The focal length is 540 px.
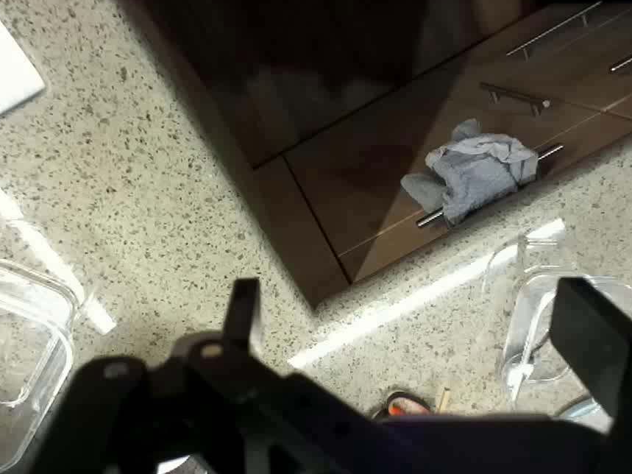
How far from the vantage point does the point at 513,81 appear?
98.2 centimetres

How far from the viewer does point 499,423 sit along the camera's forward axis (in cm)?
9.7

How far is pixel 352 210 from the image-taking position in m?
0.825

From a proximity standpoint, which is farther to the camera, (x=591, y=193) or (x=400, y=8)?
(x=400, y=8)

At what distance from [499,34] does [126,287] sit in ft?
3.768

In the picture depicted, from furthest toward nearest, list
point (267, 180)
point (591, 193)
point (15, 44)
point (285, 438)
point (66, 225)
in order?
point (267, 180) > point (591, 193) > point (66, 225) > point (15, 44) > point (285, 438)

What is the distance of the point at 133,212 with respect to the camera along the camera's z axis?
507mm

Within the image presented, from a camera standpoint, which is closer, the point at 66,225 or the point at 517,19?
the point at 66,225

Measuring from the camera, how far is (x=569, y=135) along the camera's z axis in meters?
0.694

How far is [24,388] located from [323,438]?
1.873 ft

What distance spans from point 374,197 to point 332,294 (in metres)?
0.250

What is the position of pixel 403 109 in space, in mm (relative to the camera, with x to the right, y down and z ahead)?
(188, -274, 1166)

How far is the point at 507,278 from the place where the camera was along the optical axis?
2.009 ft

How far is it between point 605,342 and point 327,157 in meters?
1.007

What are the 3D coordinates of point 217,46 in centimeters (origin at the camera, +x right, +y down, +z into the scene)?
(-22.5, -43.5, 123.3)

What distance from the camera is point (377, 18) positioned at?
1277 mm

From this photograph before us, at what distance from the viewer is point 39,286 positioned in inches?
20.32

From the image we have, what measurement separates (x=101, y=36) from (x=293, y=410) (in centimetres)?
44.5

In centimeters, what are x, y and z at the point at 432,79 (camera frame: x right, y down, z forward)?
(26.8, -36.3, 125.5)

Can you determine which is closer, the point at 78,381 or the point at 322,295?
the point at 78,381

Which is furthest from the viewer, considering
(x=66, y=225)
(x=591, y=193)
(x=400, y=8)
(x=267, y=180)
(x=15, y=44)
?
(x=400, y=8)

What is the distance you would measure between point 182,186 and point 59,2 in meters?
0.178

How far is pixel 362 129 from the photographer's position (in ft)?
3.873
